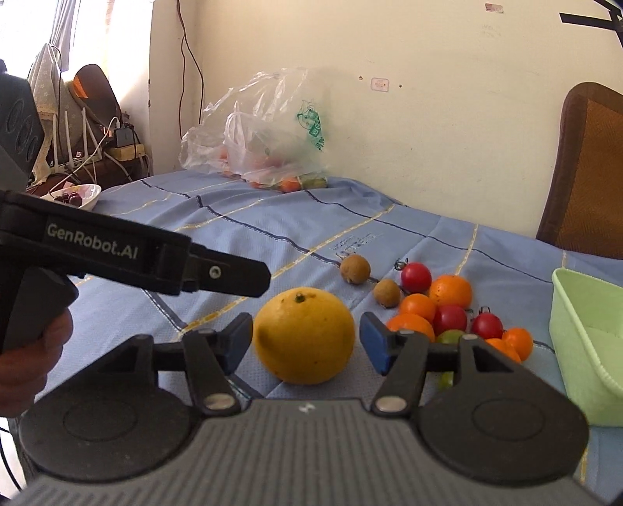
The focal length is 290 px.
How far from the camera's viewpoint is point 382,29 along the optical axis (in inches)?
15.27

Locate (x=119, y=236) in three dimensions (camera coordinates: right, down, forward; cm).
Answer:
(-6.3, -0.4, 8.4)

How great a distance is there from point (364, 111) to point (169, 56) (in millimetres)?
580

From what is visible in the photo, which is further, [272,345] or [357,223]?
[357,223]

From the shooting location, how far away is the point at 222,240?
330 mm

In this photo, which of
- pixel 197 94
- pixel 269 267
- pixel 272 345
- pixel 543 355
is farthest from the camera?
pixel 197 94

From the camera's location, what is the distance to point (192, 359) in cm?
7.4

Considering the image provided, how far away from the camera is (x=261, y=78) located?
0.44 m

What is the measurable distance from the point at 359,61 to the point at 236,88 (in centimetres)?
24.1

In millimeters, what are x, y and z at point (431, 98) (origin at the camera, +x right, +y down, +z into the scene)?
(209, -248, 397)

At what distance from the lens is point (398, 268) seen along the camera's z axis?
0.969ft

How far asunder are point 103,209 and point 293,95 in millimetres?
402

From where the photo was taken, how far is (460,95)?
365mm

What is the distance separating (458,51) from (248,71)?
472 mm

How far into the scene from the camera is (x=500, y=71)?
0.30 metres

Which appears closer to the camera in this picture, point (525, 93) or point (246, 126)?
point (525, 93)

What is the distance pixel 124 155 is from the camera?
2.092 feet

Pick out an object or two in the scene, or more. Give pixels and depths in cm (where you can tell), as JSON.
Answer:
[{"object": "clear plastic bag", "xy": [264, 136]}, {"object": "light green tub", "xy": [588, 342]}, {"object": "large yellow citrus", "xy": [303, 336], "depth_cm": 12.9}]
